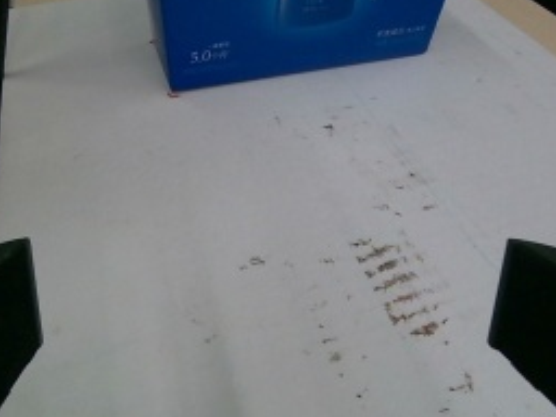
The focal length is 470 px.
Q: Depth check: is the surface at 172,174 in front of the surface at 118,350 from the camera's point of view? Yes or no?
A: No.
Q: Please report the distance between the lens and the surface at 528,150. In centimeters, please.
A: 38.1
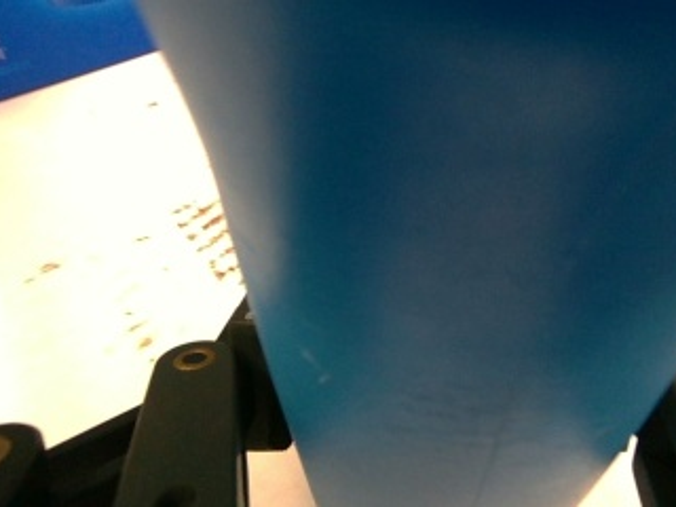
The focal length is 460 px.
Q: Depth check: is the surface at 62,434 in front of the surface at 53,263 from the camera's point of view? Yes or no?
A: Yes.
Q: Please report the distance between the lens and the surface at 353,438. In centimeters, please.
A: 7.2
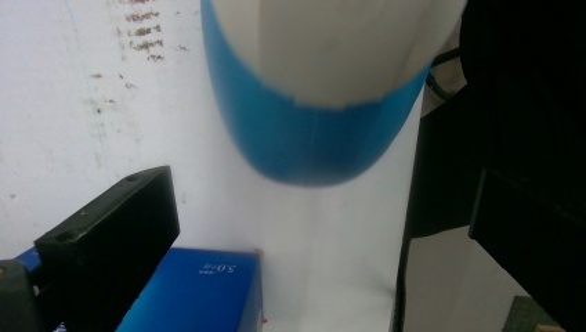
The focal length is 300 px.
Q: Depth check: is the surface at 438,237 in front of the surface at 466,62 from the camera's point of view? Yes or no?
A: No.
Q: Please report the distance between the lens and the surface at 42,87. In centimeters, please.
A: 27.6
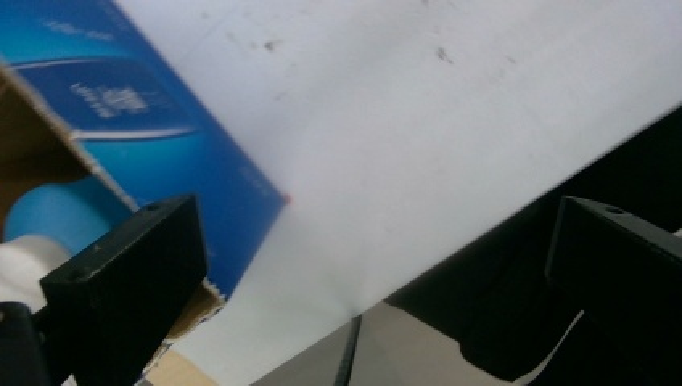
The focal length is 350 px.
Q: Depth check: is the surface at 280,251 in front of the surface at 197,188 from the camera's point of view? Yes or no?
A: No.
Q: Please report the distance between the lens and the surface at 195,166. In centimeters, please.
A: 23.3
